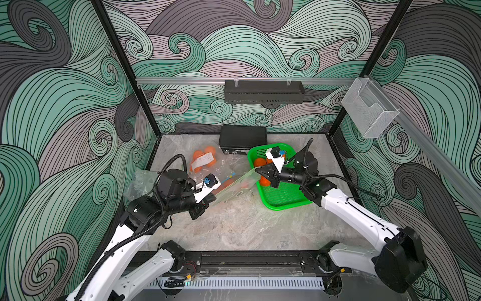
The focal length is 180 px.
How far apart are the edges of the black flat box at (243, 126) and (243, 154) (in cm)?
21.3
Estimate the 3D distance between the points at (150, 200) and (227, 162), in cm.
62.6
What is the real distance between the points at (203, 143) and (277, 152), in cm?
66.4
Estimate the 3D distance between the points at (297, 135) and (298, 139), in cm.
5.4
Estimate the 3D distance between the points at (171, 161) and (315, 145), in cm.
96.1
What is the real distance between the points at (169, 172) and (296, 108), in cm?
90.8
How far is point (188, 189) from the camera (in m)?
0.590
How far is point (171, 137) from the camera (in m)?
1.216
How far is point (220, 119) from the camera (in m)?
1.191
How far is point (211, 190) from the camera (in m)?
0.551
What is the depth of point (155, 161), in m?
1.093
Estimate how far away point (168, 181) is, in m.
0.454
